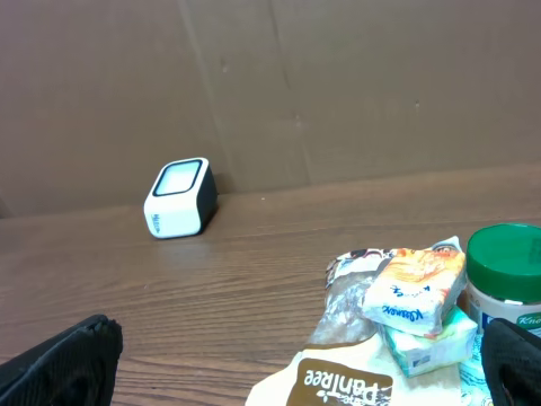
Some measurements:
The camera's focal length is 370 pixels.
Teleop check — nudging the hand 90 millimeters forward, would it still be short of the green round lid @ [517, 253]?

Yes.

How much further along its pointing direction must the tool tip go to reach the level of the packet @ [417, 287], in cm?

The packet @ [417, 287] is 11.9 centimeters ahead.

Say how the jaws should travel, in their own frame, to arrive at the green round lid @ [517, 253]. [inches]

The gripper should go 5.8 inches right, 2.7 inches down and 5.8 inches forward.

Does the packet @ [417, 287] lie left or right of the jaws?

Right.

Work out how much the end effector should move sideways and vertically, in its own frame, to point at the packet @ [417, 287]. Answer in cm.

The in-plane displacement from the gripper axis to the packet @ [417, 287] amounts to 7.0 centimeters right and 7.6 centimeters down.

